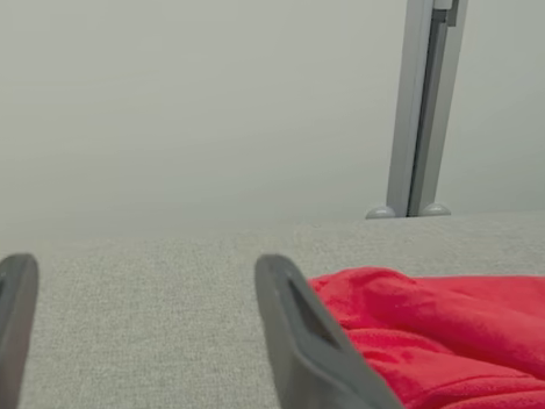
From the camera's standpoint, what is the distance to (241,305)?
353mm

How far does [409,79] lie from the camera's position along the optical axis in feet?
2.401

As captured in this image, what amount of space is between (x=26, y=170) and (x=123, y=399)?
1.686 ft

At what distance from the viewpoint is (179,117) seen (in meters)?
0.703

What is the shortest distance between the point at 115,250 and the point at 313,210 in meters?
0.388

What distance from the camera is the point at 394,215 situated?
803mm

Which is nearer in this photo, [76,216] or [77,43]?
[77,43]

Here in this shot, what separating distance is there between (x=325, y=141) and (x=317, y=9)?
15.8 centimetres

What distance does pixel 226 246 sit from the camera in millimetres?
434

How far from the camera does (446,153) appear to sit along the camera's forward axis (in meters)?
0.778

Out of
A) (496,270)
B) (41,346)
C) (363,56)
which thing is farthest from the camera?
(363,56)

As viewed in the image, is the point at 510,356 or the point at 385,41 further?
the point at 385,41

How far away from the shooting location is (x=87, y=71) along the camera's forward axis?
0.664 m

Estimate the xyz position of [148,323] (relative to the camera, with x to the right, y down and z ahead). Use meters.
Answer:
(-0.074, 0.072, 0.332)

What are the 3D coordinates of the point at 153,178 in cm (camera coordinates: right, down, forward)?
(-15.4, -3.4, 73.1)

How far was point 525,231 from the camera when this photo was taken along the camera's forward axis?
457 mm

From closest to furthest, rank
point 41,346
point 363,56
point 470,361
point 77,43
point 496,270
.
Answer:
point 470,361, point 41,346, point 496,270, point 77,43, point 363,56

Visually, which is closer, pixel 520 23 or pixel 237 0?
pixel 237 0

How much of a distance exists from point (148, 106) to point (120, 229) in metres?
0.174

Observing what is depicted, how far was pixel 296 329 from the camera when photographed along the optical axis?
0.286 feet

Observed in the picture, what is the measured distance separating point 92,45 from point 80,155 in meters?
0.137

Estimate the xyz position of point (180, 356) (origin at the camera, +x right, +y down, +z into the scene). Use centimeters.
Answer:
(-5.0, 8.3, 30.5)

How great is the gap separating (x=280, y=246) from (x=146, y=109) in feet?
1.111
